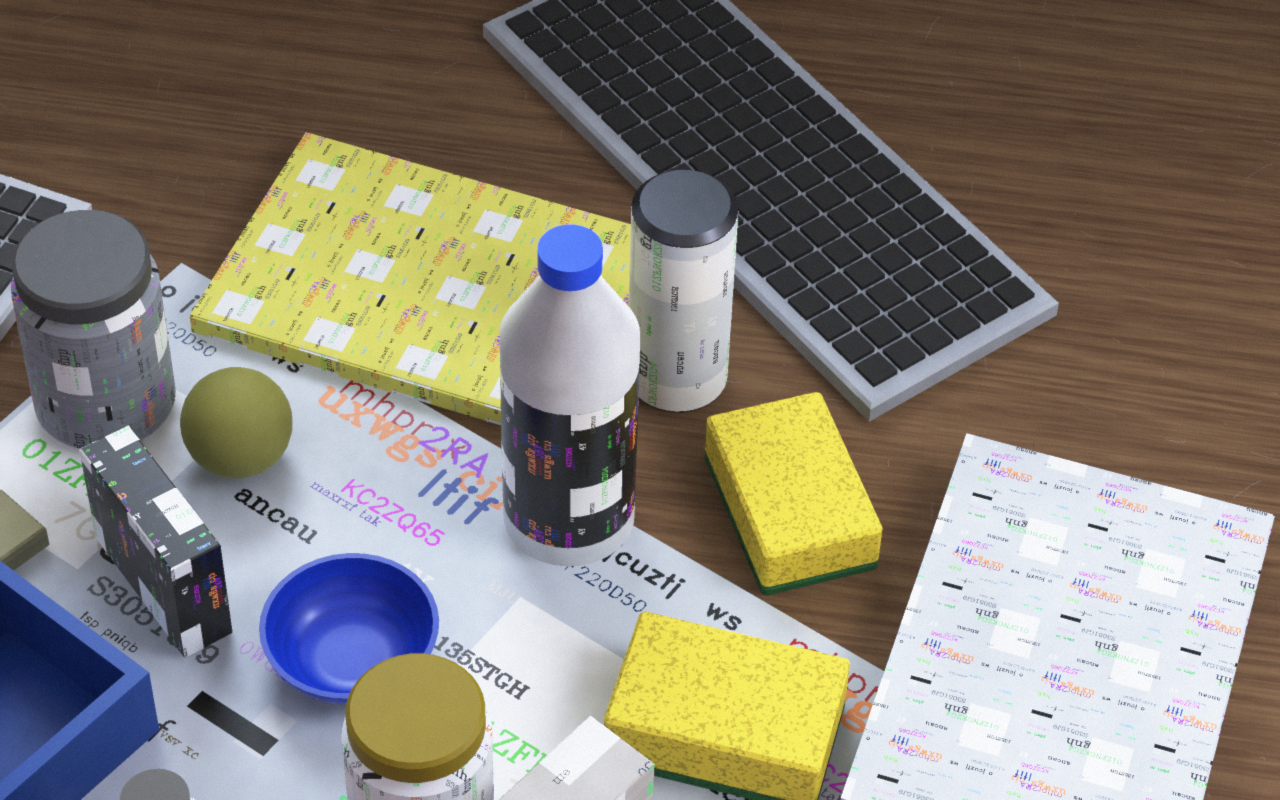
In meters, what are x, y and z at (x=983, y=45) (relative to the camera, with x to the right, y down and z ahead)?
(0.201, -0.207, 1.778)

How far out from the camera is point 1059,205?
169.5cm

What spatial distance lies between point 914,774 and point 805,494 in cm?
17.3

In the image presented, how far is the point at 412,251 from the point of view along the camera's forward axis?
1.642m

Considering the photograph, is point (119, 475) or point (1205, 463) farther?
point (1205, 463)

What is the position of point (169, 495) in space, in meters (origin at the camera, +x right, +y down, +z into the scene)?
(-0.225, 0.046, 1.455)

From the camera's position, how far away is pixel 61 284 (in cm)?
148.7

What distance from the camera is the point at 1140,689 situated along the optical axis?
143.9 centimetres

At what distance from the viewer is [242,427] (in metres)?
1.514

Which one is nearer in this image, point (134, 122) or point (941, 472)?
point (941, 472)

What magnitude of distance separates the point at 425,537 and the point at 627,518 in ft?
0.338

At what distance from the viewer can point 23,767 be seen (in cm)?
138.2

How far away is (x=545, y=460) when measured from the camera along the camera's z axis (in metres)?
1.461

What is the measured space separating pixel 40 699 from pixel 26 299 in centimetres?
19.6

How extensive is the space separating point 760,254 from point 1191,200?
0.827 ft

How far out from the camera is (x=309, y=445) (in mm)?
1569

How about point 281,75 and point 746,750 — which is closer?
point 746,750
